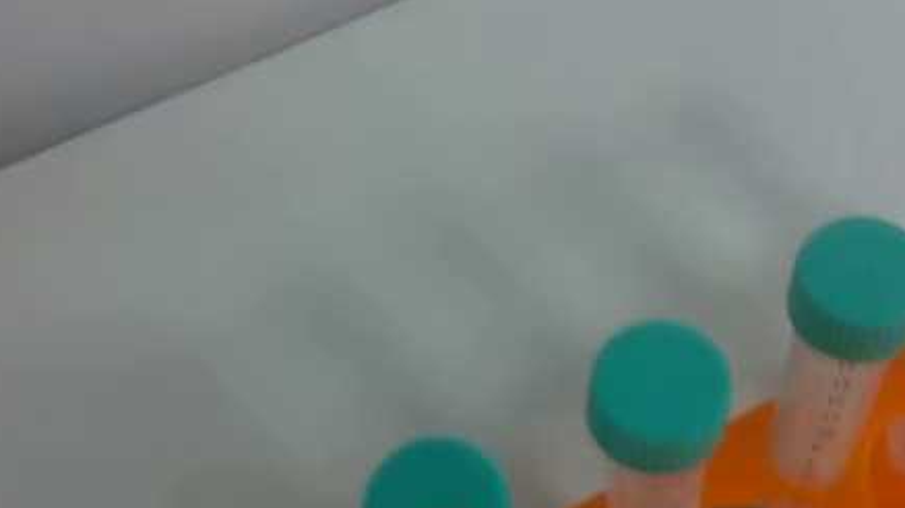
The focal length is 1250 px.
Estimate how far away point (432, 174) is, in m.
0.332
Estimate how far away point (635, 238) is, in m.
0.319
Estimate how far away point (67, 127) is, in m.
0.353
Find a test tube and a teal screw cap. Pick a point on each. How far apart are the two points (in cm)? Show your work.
Test tube: pixel (862, 277), depth ≈ 18.4 cm
Teal screw cap: pixel (660, 385), depth ≈ 17.4 cm
Gap in the image plane ≈ 3.4 cm
Depth gap = 18.4 - 17.4 = 1.0 cm
Total distance = √(gap in the image plane² + depth gap²) = √(3.4² + 1.0²) = 3.5 cm
